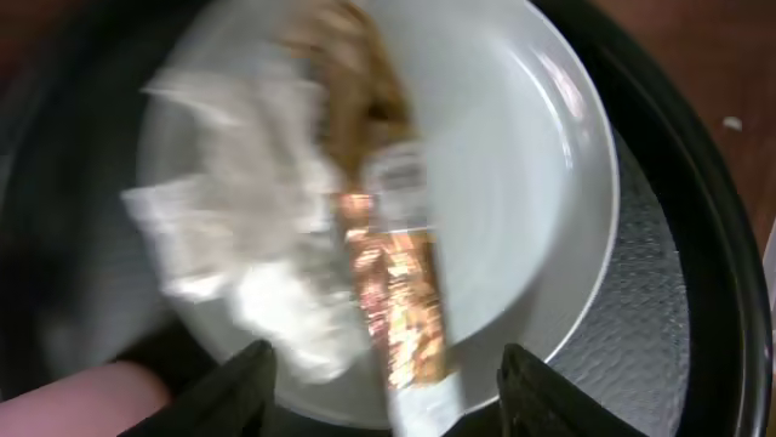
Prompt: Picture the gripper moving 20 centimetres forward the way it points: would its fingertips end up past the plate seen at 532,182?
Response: Yep.

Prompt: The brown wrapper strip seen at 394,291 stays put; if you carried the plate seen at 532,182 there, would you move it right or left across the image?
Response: left

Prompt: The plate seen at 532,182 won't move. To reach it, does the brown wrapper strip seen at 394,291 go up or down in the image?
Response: up

